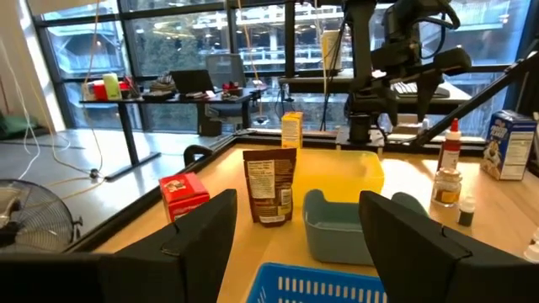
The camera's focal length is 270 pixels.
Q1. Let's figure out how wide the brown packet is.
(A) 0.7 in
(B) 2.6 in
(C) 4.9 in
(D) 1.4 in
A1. (B) 2.6 in

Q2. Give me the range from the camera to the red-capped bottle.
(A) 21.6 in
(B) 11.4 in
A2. (A) 21.6 in

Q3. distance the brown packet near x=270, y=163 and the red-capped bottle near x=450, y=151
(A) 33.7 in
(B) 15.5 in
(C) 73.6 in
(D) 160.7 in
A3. (B) 15.5 in

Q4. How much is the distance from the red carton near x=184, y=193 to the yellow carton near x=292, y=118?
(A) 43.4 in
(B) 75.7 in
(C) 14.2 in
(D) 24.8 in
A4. (C) 14.2 in

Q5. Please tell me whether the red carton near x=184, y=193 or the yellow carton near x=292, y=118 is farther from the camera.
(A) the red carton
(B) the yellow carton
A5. (B) the yellow carton

